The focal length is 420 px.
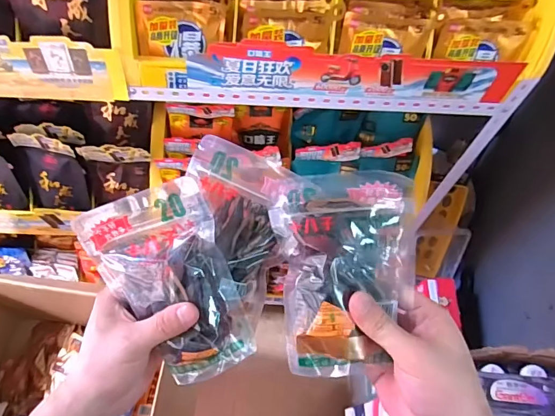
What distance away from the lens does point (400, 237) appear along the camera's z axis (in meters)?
0.35

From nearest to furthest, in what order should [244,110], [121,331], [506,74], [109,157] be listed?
[121,331]
[506,74]
[109,157]
[244,110]

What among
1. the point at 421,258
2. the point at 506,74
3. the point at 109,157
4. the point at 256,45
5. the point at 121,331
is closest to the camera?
the point at 121,331

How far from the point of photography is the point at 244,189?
1.174ft

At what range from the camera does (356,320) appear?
1.063 feet

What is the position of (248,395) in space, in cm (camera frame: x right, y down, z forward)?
(-10.2, 63.4, 137.6)

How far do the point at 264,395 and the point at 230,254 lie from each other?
1.19 metres

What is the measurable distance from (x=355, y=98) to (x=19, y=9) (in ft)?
1.72

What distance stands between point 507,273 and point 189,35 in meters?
0.87

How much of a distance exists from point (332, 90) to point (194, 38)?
0.23m

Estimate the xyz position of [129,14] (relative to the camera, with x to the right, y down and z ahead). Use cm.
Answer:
(-21.5, -27.7, 59.5)

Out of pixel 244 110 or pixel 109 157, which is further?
pixel 244 110

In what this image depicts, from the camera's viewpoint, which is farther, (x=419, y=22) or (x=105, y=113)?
(x=105, y=113)

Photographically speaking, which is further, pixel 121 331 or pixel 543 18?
pixel 543 18

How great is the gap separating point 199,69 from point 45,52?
0.750 feet

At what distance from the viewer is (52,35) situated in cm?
59.1

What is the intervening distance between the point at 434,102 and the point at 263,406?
110.5 centimetres

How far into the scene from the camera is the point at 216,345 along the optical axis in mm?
338

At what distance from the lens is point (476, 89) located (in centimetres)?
69.9

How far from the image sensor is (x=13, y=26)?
1.965ft

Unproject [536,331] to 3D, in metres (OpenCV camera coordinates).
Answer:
(0.511, 0.250, 0.883)

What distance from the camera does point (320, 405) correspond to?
4.460ft

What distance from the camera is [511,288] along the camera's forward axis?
1.00 m
